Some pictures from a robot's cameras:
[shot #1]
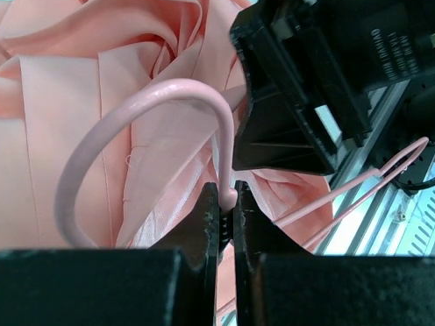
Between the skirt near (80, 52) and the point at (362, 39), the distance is 10.4 in.
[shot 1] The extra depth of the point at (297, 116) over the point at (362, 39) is 1.0 in.
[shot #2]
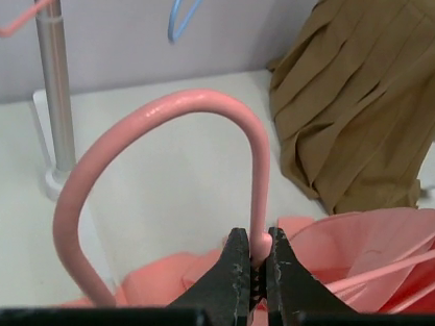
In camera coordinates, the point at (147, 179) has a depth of 24.4 in.
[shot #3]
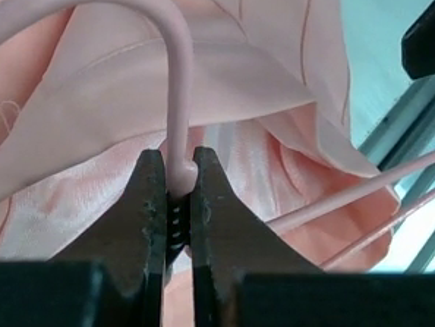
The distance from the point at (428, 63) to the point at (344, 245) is 7.4 in.
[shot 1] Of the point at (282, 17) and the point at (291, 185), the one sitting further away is the point at (291, 185).
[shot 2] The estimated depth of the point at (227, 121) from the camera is 29.0 in.
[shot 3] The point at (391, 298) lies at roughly 1.4 in from the camera.
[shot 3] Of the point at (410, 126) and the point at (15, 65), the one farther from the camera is the point at (410, 126).
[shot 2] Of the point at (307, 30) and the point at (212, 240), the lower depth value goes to the point at (212, 240).
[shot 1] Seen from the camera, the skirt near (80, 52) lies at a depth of 12.8 in.
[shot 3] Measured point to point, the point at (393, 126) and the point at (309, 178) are 3.6 in apart.
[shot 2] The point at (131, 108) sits 28.5 in from the camera.
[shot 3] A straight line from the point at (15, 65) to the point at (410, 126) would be 9.9 in long.
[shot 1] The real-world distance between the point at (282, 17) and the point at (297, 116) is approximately 2.1 in.
